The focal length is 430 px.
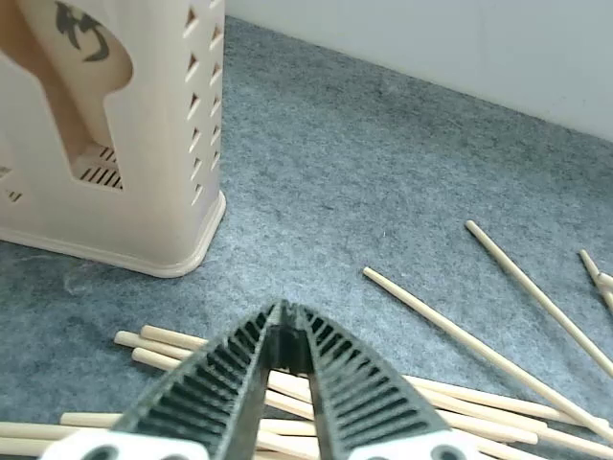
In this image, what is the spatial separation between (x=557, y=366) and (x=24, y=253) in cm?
28.1

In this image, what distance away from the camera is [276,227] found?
260mm

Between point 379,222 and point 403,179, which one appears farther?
point 403,179

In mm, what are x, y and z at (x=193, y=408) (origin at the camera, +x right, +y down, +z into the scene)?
(-23, 33, 81)

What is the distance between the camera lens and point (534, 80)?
1.310 feet

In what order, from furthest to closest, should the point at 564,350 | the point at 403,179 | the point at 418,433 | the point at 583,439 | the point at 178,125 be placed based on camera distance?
the point at 403,179
the point at 564,350
the point at 583,439
the point at 178,125
the point at 418,433

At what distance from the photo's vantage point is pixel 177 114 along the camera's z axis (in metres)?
0.16

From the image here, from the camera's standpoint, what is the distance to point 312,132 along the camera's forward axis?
1.088 ft

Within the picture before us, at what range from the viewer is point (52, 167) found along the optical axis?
179 millimetres

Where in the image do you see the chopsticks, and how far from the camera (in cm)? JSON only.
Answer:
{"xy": [449, 325], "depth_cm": 22.8}

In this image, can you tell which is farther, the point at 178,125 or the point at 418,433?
the point at 178,125

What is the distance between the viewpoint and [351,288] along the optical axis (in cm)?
24.0

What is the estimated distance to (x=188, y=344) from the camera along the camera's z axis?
194mm

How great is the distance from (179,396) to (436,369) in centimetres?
16.1

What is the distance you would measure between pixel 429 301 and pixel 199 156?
14.6cm

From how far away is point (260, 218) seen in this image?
0.863 ft

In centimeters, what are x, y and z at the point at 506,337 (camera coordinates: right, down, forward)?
(10.2, 5.8, 23.6)

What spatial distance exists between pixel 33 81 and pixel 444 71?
36.3 centimetres
